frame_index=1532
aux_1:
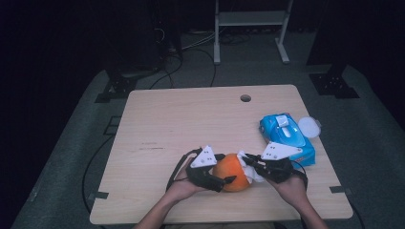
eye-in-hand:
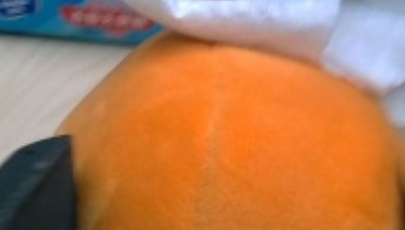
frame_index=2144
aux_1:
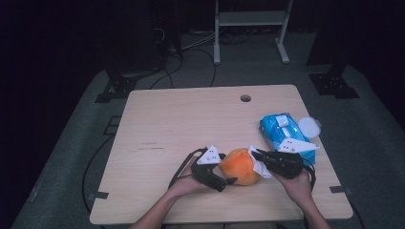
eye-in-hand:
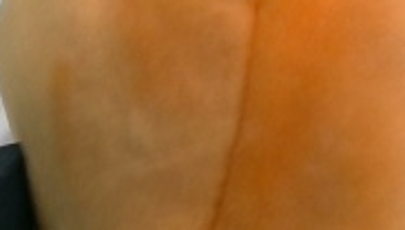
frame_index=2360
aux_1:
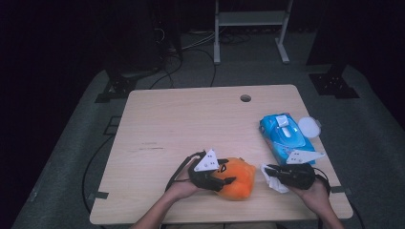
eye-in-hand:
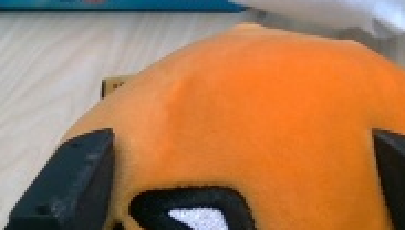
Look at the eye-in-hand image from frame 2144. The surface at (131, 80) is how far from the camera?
62 mm.

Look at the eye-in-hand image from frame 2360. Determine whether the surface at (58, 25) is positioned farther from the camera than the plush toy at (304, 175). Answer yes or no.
Yes.

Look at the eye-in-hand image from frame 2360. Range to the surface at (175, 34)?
282 mm.

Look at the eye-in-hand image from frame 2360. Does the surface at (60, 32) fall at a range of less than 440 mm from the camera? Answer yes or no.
Yes.

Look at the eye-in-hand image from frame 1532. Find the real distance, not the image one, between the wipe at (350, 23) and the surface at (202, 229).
94 mm.

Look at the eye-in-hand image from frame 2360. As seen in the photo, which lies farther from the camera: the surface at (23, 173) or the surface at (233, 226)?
The surface at (23, 173).

